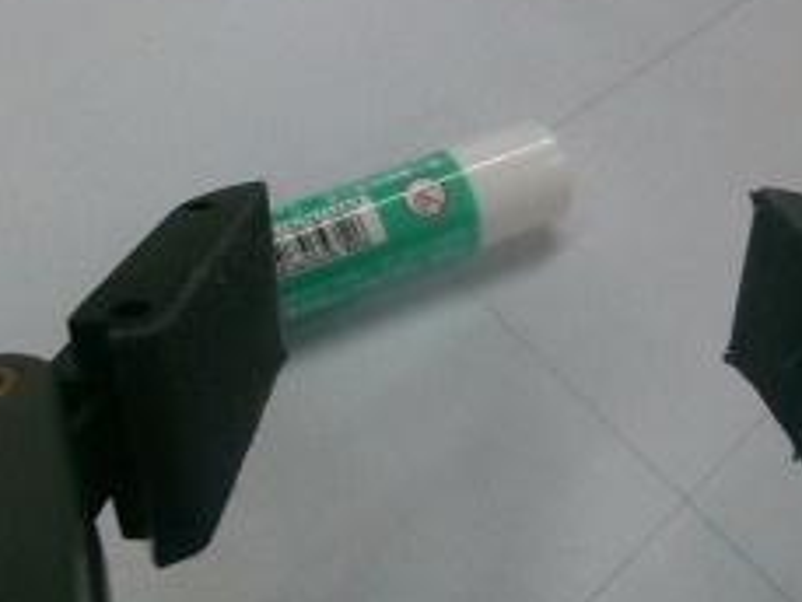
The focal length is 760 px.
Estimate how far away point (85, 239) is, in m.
0.183
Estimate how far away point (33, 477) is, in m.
0.066
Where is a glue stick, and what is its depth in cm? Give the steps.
Location: (429, 211)
Edges: (397, 169), (435, 268)
Span in pixels = sqrt((435 - 397)^2 + (268 - 169)^2) = 106 px
Real span ≈ 2.3 cm
Depth = focal length * real span / span in pixels = 760 * 2.3 / 106 = 16.5 cm
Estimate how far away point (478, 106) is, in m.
0.214
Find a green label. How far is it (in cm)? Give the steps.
Location: (383, 229)
Edges: (351, 184), (388, 282)
Span in pixels = sqrt((388 - 351)^2 + (282 - 184)^2) = 105 px
Real span ≈ 2.3 cm
Depth = focal length * real span / span in pixels = 760 * 2.3 / 105 = 16.6 cm
